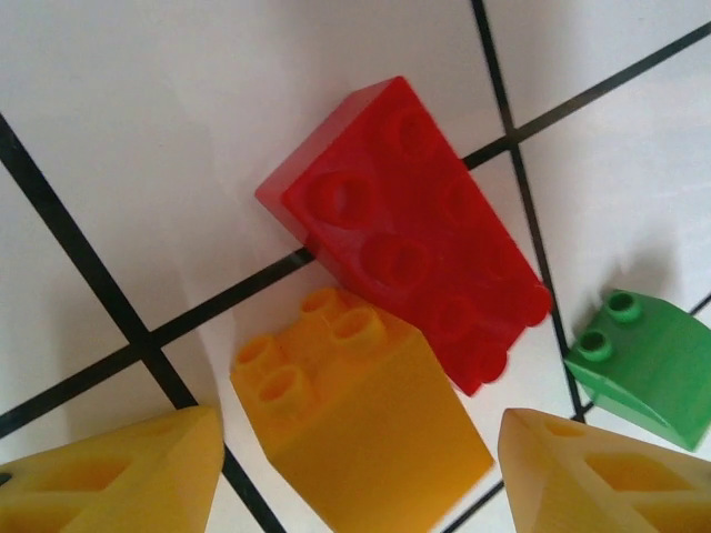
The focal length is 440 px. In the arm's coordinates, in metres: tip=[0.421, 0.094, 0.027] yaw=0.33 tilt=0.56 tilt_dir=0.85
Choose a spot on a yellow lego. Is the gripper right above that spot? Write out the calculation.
Yellow lego: pixel (359, 419)
Going straight down, the gripper lands at: (359, 429)
Gap right in the picture ≈ -0.009 m
Gap up in the picture ≈ 0.013 m
Picture right, in the arm's axes = (cos(yaw), sin(yaw)) = (cos(0.33), sin(0.33)) = (0.946, 0.324)
Picture up, in the arm's axes = (-sin(yaw), cos(yaw)) = (-0.324, 0.946)
Move = gap right × picture right + gap up × picture up = -0.009 × (0.946, 0.324) + 0.013 × (-0.324, 0.946) = (-0.013, 0.009) m
Goal = tip + move = (0.421, 0.094) + (-0.013, 0.009) = (0.408, 0.103) m
Distance to move = √((-0.013)² + 0.009²) = 0.016 m
Lined up (within 0.02 m)? 0.016 < 0.02, so yes
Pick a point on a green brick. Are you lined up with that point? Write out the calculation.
Green brick: pixel (640, 360)
Going straight down, the gripper lands at: (359, 429)
Gap right in the picture ≈ 0.090 m
Gap up in the picture ≈ 0.000 m
Picture right, in the arm's axes = (cos(yaw), sin(yaw)) = (cos(0.33), sin(0.33)) = (0.946, 0.324)
Picture up, in the arm's axes = (-sin(yaw), cos(yaw)) = (-0.324, 0.946)
Move = gap right × picture right + gap up × picture up = 0.090 × (0.946, 0.324) + 0.000 × (-0.324, 0.946) = (0.085, 0.029) m
Goal = tip + move = (0.421, 0.094) + (0.085, 0.029) = (0.506, 0.123) m
Distance to move = √(0.085² + 0.029²) = 0.090 m
Lined up (within 0.02 m)? 0.090 ≥ 0.02, so no
